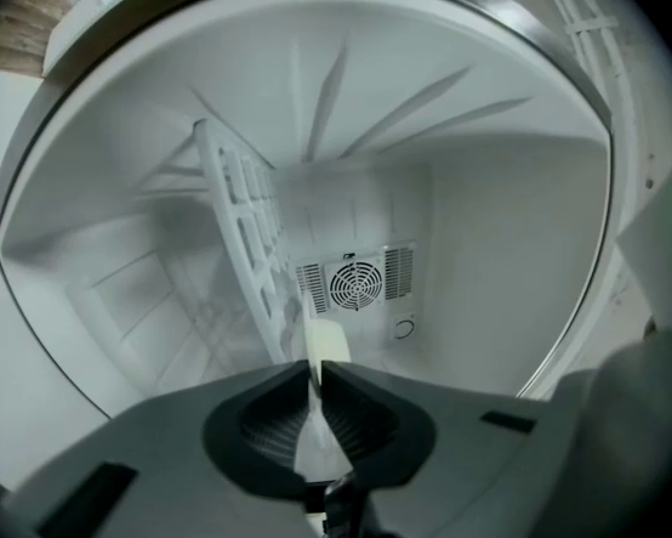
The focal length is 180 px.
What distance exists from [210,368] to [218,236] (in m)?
0.21

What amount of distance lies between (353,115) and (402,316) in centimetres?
31.8

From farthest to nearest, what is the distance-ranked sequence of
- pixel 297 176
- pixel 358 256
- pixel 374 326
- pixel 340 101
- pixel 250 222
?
pixel 374 326 → pixel 358 256 → pixel 297 176 → pixel 250 222 → pixel 340 101

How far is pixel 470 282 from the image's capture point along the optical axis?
0.21 metres

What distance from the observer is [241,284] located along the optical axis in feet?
0.24

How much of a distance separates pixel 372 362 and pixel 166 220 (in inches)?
16.37

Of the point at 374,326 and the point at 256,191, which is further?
the point at 374,326

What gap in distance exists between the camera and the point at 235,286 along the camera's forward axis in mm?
248

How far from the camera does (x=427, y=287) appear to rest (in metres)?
0.30

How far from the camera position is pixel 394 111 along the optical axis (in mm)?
72

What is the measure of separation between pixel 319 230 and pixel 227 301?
181mm

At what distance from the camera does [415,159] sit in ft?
0.70

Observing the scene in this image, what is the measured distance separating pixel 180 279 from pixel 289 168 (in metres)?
0.21

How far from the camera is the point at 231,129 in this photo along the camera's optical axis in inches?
2.40

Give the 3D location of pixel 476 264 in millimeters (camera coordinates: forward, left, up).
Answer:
(198, -172, 6)

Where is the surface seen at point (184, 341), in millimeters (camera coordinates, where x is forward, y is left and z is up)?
(189, 202, -100)

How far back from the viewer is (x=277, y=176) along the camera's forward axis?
19.9 centimetres

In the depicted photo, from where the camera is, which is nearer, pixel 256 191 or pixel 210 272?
pixel 256 191

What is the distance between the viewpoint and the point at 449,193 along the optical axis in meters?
0.21

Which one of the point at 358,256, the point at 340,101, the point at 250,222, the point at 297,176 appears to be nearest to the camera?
the point at 340,101

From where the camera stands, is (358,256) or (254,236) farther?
(358,256)

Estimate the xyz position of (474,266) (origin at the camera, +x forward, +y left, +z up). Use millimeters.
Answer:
(201, -172, 3)

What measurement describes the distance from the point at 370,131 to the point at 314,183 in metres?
0.12
